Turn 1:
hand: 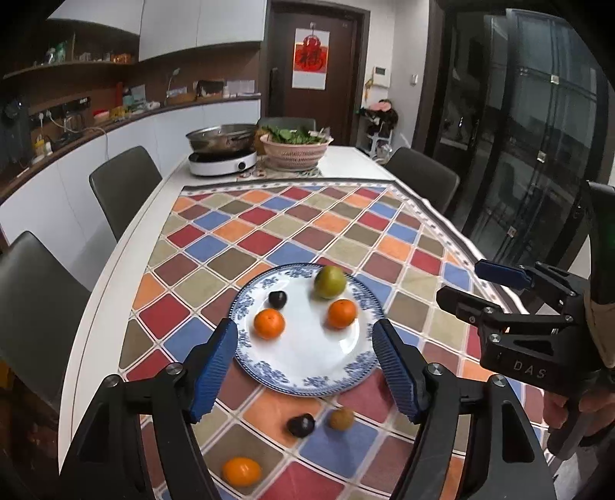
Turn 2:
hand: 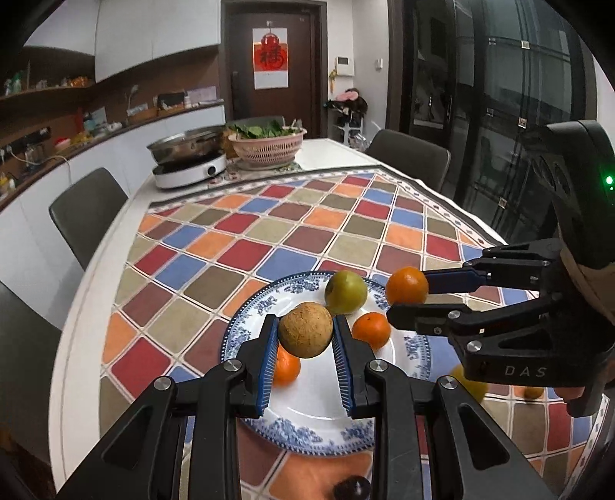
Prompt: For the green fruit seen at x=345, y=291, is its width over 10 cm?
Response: nope

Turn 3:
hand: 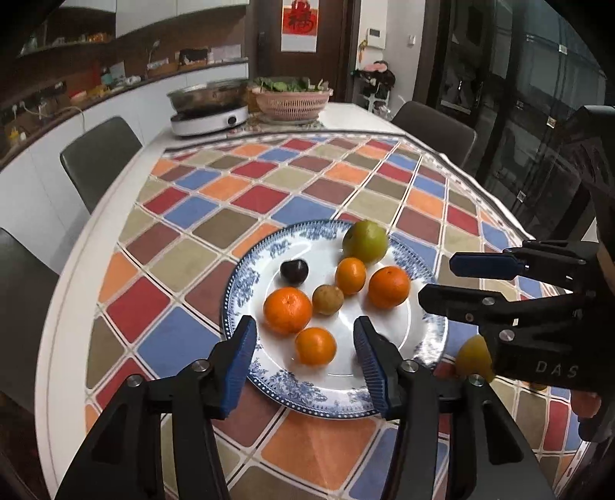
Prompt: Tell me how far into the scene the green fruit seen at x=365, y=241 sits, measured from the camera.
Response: The camera is 22.6 cm from the green fruit seen at x=365, y=241.

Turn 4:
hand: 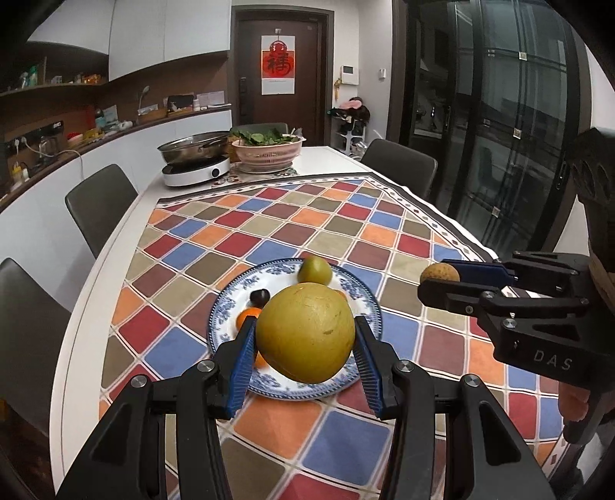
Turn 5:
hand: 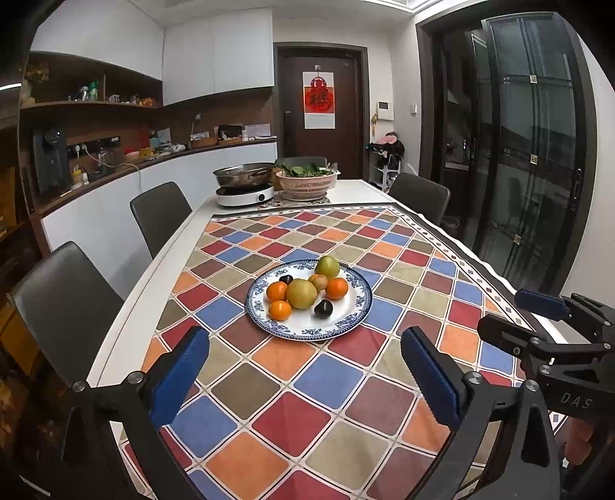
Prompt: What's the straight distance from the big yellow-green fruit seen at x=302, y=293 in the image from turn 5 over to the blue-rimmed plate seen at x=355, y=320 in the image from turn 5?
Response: It's about 9.4 cm.

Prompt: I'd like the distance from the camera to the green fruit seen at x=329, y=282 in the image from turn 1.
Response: I'd estimate 33.0 cm.

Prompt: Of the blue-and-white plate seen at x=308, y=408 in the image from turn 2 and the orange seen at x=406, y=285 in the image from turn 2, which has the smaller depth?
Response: The orange sits closer.

